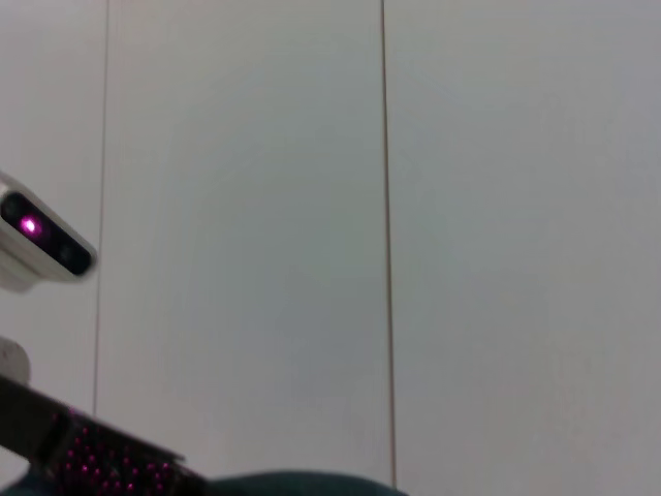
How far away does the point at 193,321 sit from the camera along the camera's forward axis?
0.579m

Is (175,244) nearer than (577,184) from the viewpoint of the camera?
No

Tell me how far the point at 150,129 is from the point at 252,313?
0.746 ft

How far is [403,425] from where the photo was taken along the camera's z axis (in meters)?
0.469

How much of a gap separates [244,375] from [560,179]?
0.304 m

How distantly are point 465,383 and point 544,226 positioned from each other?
123 mm

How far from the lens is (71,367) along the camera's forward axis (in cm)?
66.5

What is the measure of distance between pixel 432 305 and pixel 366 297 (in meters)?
0.057

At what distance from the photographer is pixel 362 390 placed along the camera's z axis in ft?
1.615

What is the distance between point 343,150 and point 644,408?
0.944 feet

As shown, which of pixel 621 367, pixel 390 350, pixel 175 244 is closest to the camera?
pixel 621 367

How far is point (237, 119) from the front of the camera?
57.5 centimetres

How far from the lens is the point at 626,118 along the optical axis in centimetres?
41.1

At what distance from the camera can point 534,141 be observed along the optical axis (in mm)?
441

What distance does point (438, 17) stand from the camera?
1.596 feet

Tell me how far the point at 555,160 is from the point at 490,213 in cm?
5.6

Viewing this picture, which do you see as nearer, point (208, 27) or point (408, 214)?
point (408, 214)

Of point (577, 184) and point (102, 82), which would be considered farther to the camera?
point (102, 82)

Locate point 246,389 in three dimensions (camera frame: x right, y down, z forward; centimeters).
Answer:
(-7.9, 12.1, 54.3)

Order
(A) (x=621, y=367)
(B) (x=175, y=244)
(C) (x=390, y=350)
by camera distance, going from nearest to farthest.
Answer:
(A) (x=621, y=367) → (C) (x=390, y=350) → (B) (x=175, y=244)

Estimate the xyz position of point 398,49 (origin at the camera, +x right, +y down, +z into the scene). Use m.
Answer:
(0.049, -0.161, 0.503)

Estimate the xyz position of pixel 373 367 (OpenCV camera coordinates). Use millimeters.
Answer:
(28, 92, 490)

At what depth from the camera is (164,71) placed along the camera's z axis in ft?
2.062
